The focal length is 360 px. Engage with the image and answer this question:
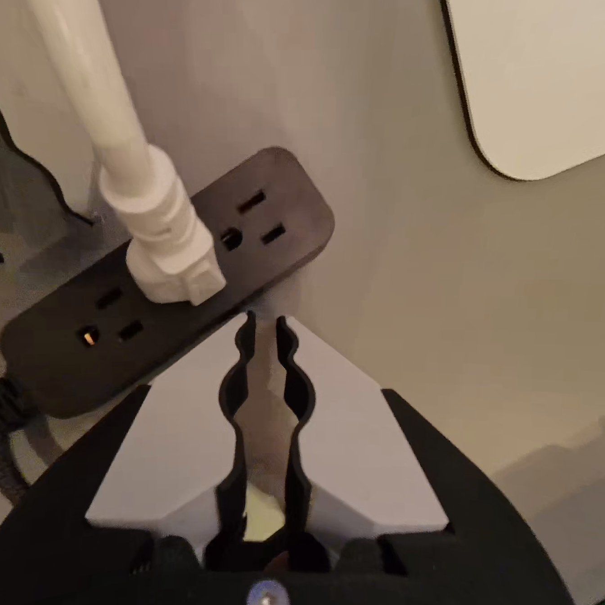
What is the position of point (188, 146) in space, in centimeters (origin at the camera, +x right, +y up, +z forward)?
(-4.4, 5.7, 14.4)

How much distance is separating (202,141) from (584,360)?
0.209 m

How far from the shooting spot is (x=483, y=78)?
16.6cm

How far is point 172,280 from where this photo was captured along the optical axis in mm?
95

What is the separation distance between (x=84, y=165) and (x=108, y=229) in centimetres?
4.4

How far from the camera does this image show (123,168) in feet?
0.204

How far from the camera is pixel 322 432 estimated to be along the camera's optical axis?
7.9cm

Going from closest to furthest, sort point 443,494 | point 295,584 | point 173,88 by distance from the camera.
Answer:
point 295,584, point 443,494, point 173,88

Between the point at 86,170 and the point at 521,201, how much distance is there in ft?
0.571

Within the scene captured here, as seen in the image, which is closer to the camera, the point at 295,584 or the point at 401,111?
the point at 295,584

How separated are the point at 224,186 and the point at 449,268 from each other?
106mm

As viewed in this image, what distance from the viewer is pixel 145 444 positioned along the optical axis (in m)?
0.071

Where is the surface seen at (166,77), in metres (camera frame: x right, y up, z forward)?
(-0.051, 0.080, 0.140)

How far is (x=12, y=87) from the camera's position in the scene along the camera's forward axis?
7.7cm

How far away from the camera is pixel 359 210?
0.163 m

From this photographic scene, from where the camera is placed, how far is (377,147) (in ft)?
0.531

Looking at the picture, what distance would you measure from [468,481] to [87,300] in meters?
0.120

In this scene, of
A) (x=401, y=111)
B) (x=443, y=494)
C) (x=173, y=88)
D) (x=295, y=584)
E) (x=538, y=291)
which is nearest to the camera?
(x=295, y=584)

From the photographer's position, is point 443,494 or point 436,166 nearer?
point 443,494

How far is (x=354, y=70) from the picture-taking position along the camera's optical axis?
157mm

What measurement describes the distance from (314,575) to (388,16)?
185 millimetres

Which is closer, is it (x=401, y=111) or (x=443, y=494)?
(x=443, y=494)

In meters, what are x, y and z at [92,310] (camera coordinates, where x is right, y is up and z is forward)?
(-0.071, -0.003, 0.116)
